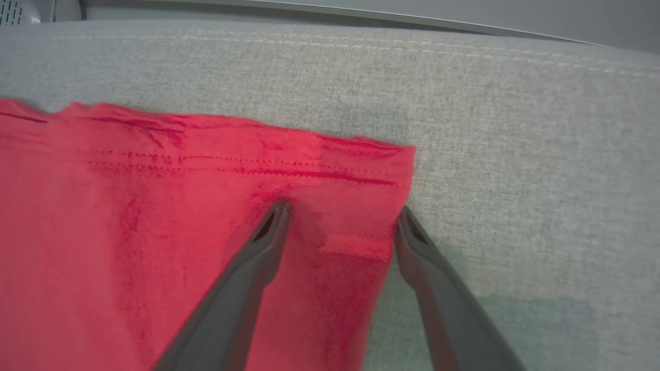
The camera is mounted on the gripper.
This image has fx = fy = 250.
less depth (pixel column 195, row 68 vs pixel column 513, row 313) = pixel column 513, row 313
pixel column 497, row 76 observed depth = 114mm
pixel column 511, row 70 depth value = 113mm
